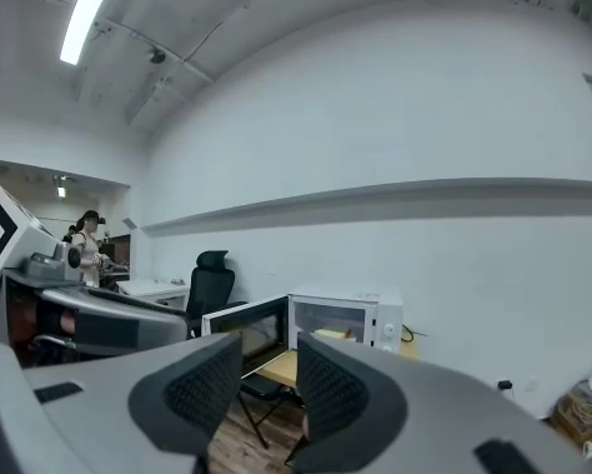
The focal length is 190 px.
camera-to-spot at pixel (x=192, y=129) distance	1.8 m
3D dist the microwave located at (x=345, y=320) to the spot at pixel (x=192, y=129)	2.3 m
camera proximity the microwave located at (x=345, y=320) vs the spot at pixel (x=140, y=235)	the microwave located at (x=345, y=320)
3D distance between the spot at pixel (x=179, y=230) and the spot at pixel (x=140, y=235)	1.0 m
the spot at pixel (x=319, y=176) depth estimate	1.1 m
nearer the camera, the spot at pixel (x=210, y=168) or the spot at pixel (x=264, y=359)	the spot at pixel (x=264, y=359)
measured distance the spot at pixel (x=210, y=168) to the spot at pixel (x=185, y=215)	0.5 m
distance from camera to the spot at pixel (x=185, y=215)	1.6 m
